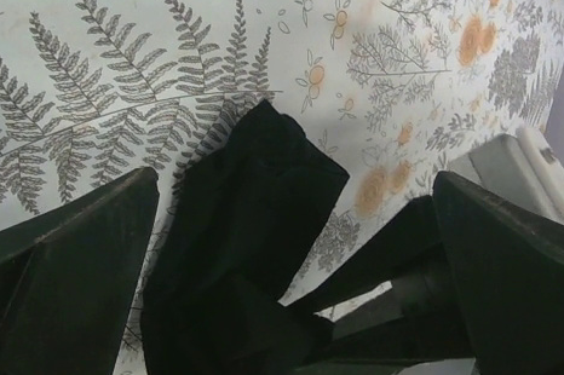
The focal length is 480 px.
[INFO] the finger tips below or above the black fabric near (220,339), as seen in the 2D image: above
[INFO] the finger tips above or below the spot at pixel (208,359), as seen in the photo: above
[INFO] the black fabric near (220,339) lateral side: left
